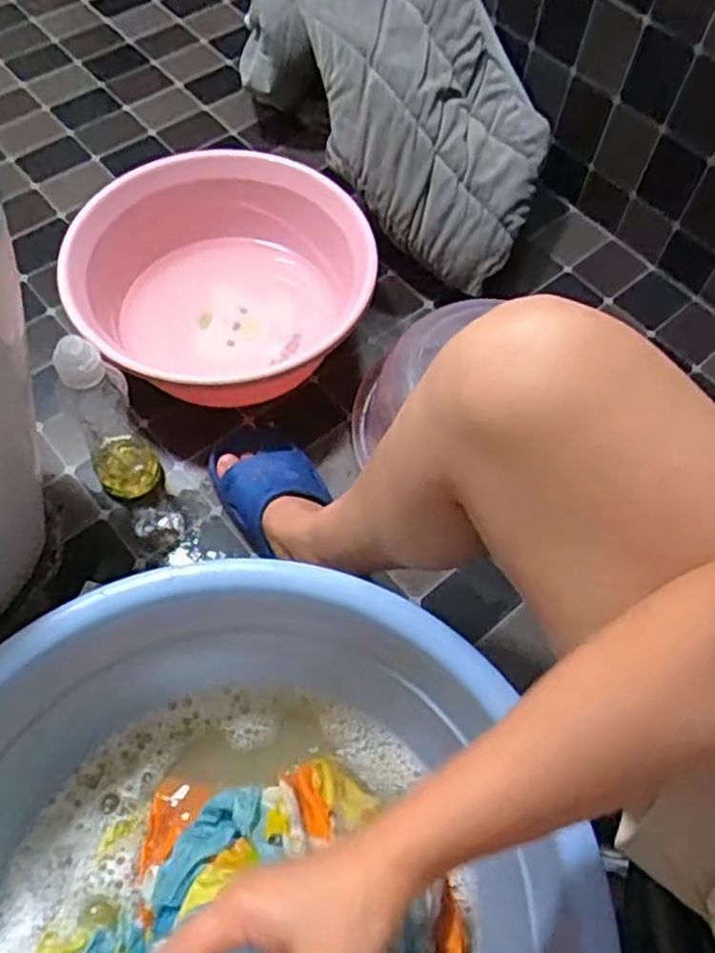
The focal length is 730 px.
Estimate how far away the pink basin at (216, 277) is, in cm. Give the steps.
Opposite edges: (56, 277), (377, 277)
True size ≈ 38.5 cm
Size in pixels = 377 − 56 = 321 px
Depth = focal length × true size ÷ size in pixels = 730 × 38.5 ÷ 321 = 87.6 cm
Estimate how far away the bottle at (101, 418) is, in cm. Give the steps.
Opposite edges: (68, 334), (142, 498)
True size ≈ 17.9 cm
Size in pixels = √((142 − 68)² + (498 − 334)²) = 180 px
Depth = focal length × true size ÷ size in pixels = 730 × 17.9 ÷ 180 = 72.6 cm
